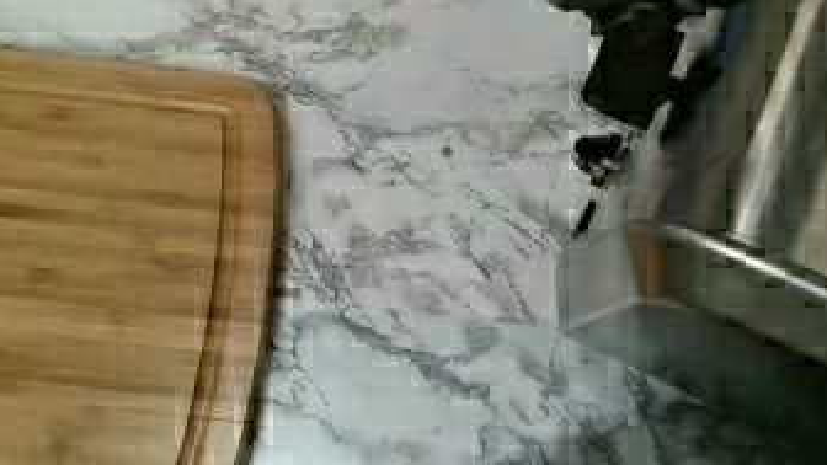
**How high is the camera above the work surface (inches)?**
15.5

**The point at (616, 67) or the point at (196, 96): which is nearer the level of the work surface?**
point at (196, 96)

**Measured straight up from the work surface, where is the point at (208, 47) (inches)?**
0.0

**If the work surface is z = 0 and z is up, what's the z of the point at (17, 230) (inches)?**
0.8

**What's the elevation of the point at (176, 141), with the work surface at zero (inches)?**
0.7

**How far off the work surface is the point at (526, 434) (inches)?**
0.0

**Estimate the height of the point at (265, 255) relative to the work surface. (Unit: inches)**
0.7

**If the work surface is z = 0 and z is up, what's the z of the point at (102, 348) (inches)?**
0.7

